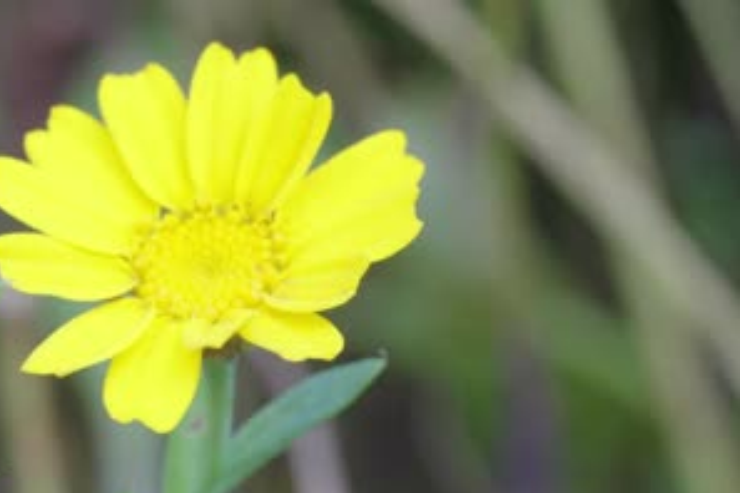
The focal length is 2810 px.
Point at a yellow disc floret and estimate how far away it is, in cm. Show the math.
Pixel: (205, 262)
Opposite edges: (138, 272), (275, 252)
Size in the image = √((275 - 138)² + (272 - 252)²) = 138 px
Real size ≈ 1.4 cm
Distance = focal length × real size / size in the image = 2810 × 1.4 / 138 = 28.5 cm
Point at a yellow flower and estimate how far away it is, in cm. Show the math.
Pixel: (195, 225)
Opposite edges: (1, 275), (419, 165)
Size in the image = √((419 - 1)² + (275 - 165)²) = 432 px
Real size ≈ 4.3 cm
Distance = focal length × real size / size in the image = 2810 × 4.3 / 432 = 28.0 cm
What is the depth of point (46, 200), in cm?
27.9
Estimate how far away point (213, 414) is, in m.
0.286
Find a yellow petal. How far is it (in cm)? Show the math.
Pixel: (225, 115)
Opposite edges: (203, 202), (245, 53)
Size in the image = √((245 - 203)² + (202 - 53)²) = 155 px
Real size ≈ 1.6 cm
Distance = focal length × real size / size in the image = 2810 × 1.6 / 155 = 29.0 cm
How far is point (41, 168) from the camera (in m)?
0.282
